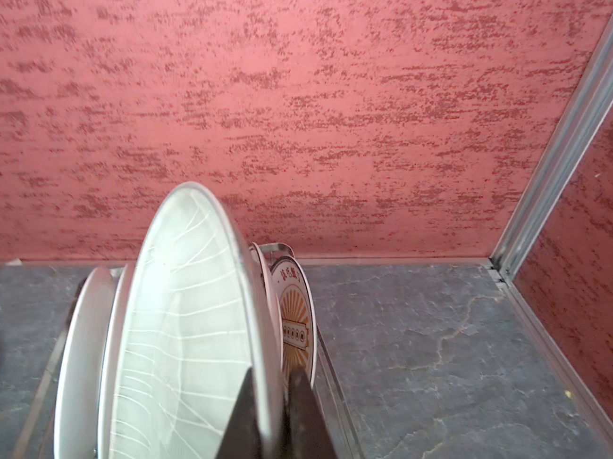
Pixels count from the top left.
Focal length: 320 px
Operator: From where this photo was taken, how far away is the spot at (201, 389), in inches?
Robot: It's about 6 in away.
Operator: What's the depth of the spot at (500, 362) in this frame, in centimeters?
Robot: I'd say 50 cm.
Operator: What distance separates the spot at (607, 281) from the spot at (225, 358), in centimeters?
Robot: I'd say 57 cm.
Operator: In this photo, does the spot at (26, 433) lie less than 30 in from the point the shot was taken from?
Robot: Yes
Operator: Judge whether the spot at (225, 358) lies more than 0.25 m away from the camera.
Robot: No
